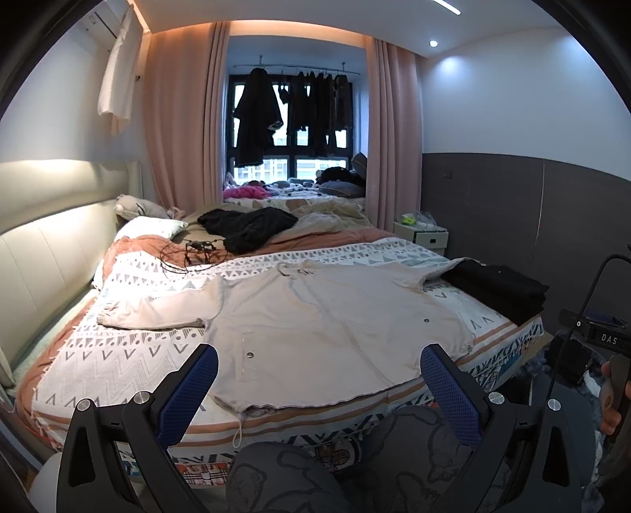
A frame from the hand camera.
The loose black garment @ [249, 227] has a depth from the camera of 1.24 m.
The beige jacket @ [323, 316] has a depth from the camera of 0.64 m.
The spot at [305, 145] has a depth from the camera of 2.59 m.
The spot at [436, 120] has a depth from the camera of 1.78 m.
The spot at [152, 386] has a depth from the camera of 0.37 m.
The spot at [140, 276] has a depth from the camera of 0.84 m.
